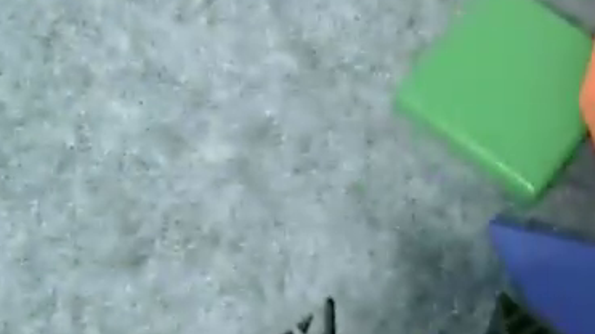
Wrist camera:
Compared with 5 cm, is the green square narrower?
Options: No | Yes
Answer: Yes
Which lateral direction should the green square be displaced in so that it is horizontally centred in the frame, the camera remaining stationary?
Options: left | right
Answer: left
